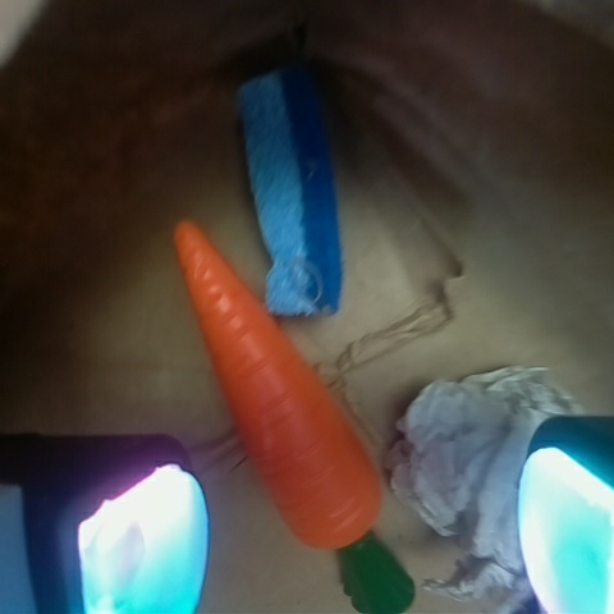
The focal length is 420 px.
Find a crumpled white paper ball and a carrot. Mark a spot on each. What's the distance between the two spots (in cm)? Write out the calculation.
Crumpled white paper ball: pixel (475, 467), depth ≈ 10.5 cm
Carrot: pixel (282, 398), depth ≈ 10.6 cm
Offset in the image plane ≈ 5.2 cm
Depth offset = 10.6 - 10.5 = 0.1 cm
Distance = sqrt(offset in the image plane^2 + depth offset^2) = sqrt(5.2^2 + 0.1^2) = 5.2 cm
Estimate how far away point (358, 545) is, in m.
0.126
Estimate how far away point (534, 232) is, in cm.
12.8
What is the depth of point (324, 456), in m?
0.109
